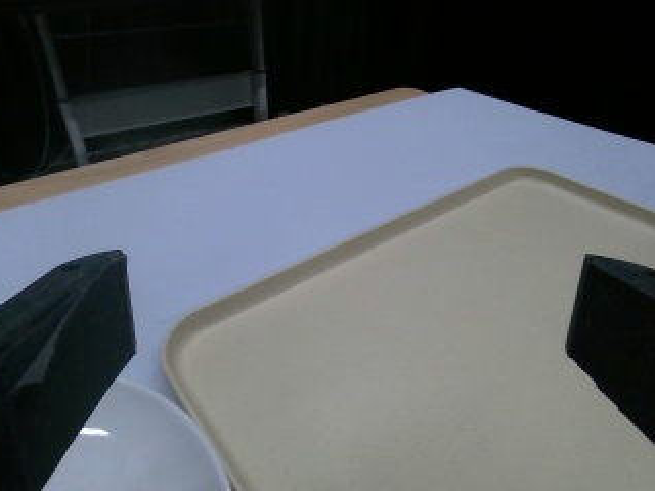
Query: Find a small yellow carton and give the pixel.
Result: I'd need a view that shows the small yellow carton, and this one doesn't.
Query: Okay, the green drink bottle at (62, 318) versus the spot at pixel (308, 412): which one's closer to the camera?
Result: I can't find the green drink bottle in this picture.
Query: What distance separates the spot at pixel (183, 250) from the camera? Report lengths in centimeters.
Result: 33.5 cm or so.
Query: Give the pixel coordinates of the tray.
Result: (486, 338)
